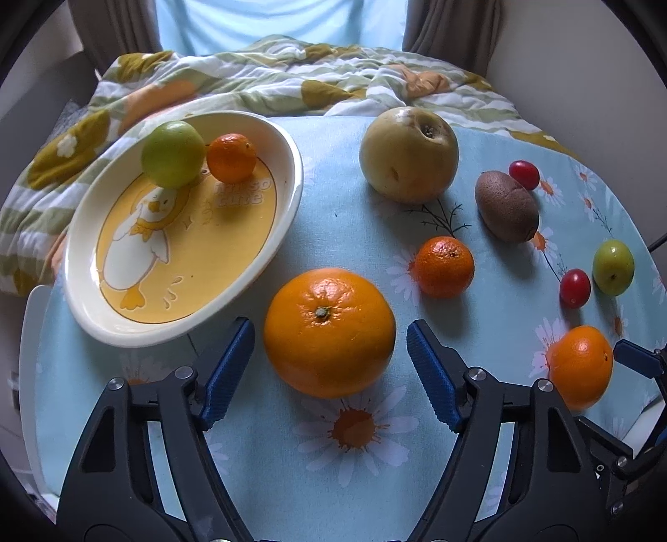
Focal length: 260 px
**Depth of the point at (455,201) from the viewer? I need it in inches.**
Around 7.3 in.

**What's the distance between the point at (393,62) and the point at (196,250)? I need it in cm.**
Around 92.0 cm.

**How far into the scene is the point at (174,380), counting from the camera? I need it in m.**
Around 0.064 m.

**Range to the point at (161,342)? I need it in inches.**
Around 3.7 in.

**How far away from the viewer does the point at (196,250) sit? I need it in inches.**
Around 5.9 in.

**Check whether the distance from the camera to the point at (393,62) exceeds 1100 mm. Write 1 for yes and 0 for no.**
0

